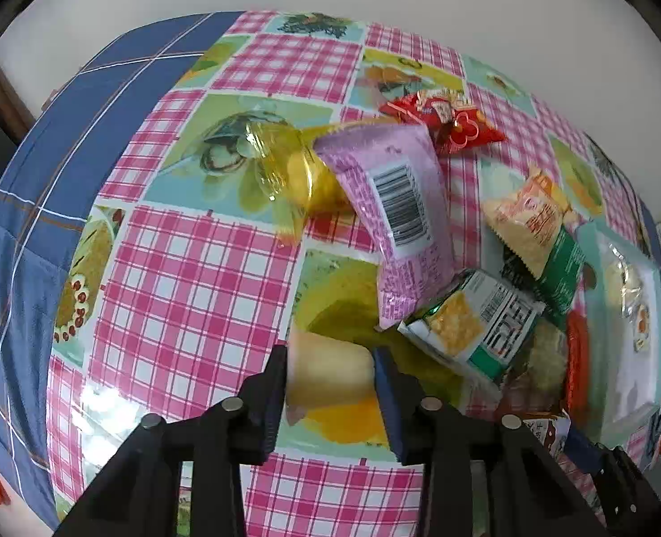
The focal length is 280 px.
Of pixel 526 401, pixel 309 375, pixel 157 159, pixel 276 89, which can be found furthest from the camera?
pixel 276 89

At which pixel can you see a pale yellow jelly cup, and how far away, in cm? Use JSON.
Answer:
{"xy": [330, 373], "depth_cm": 10.2}

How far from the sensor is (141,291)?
143 millimetres

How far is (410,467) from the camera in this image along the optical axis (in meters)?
0.129

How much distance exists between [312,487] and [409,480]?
60mm

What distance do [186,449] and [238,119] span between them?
0.217 m

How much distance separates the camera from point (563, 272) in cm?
15.7

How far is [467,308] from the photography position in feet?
0.452

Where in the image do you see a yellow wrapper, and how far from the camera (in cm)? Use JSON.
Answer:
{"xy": [285, 176], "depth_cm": 14.2}

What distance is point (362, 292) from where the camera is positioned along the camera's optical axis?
0.159 meters

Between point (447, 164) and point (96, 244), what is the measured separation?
10.94 inches

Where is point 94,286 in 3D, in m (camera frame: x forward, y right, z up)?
(0.137, -0.162, -0.010)

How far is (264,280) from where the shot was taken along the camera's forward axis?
155 mm

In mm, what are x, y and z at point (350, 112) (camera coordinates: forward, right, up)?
(200, 16, 128)

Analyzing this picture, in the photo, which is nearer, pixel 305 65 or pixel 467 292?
pixel 467 292

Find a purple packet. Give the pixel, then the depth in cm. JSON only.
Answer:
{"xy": [401, 225], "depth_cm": 11.4}

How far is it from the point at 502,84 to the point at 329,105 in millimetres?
269

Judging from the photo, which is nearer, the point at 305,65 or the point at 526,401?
the point at 526,401

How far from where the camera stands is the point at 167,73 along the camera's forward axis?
20.6 centimetres

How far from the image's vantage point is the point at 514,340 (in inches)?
5.28
